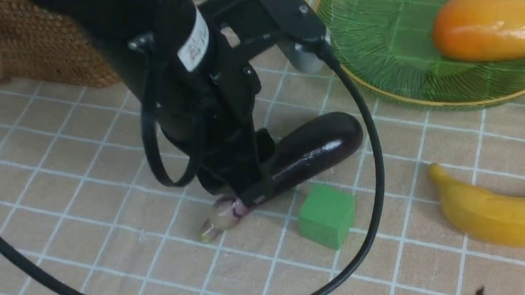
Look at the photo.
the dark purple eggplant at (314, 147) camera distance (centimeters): 47.3
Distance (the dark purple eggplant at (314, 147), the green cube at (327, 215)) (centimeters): 6.7
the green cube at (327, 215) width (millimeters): 45
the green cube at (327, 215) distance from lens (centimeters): 43.6
